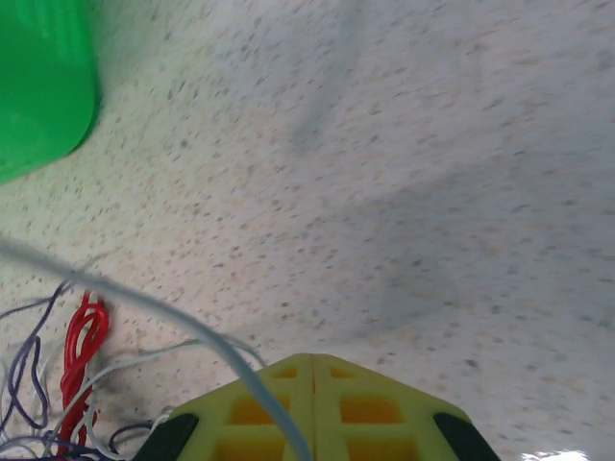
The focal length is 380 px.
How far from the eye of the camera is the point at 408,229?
0.159 m

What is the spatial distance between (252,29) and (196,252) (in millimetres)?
120

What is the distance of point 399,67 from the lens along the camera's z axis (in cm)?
17.1

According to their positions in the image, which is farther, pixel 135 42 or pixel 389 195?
pixel 135 42

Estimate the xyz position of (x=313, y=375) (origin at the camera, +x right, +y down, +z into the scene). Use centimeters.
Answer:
(0.1, 2.9, 7.8)

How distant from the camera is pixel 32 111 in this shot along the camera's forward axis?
0.564 feet

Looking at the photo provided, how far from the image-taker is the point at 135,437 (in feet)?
0.585

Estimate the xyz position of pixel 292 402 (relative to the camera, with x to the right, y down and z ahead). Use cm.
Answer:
(-0.3, 3.1, 6.8)

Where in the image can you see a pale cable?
(153,309)

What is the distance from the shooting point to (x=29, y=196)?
0.220m

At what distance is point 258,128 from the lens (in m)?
0.186

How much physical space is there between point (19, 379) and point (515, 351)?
0.805ft

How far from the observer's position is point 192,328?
6.95 inches

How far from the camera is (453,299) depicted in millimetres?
151

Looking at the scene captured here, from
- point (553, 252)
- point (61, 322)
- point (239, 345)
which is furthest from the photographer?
point (61, 322)

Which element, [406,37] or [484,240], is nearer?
[484,240]

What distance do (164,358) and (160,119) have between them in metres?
0.125

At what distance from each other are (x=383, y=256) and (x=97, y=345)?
5.76 inches
